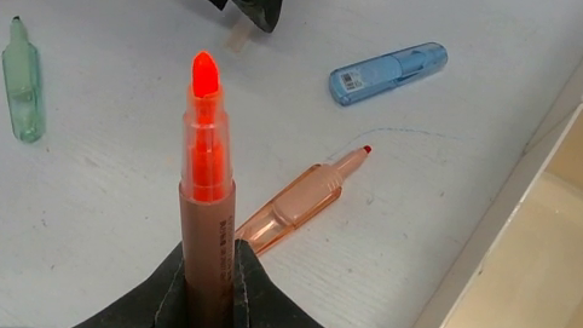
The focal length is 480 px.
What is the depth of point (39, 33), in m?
0.390
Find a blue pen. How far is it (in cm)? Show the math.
Pixel: (353, 82)
Opposite edges: (330, 91), (447, 52)
Span in pixels = √((447 − 330)² + (91 − 52)²) = 123 px
Real span ≈ 8.8 cm
Distance = focal length × real span ÷ span in pixels = 480 × 8.8 ÷ 123 = 34.3 cm
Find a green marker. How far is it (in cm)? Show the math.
Pixel: (21, 55)
Opposite edges: (6, 81), (39, 78)
Span in pixels = √((39 − 6)² + (81 − 78)²) = 33 px
Real span ≈ 2.5 cm
Distance = focal length × real span ÷ span in pixels = 480 × 2.5 ÷ 33 = 36.4 cm
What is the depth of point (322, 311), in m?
0.297
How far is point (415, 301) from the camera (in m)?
0.292
